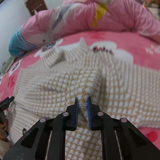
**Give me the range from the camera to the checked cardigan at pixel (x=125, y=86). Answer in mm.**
about 174 millimetres

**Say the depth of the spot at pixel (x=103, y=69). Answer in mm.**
about 218 millimetres

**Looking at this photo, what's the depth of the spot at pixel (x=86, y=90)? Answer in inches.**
about 5.2 inches

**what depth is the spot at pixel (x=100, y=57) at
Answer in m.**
about 0.251 metres

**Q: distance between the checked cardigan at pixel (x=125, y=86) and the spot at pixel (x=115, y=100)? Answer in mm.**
about 49 millimetres

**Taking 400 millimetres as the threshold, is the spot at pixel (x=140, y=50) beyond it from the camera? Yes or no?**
no

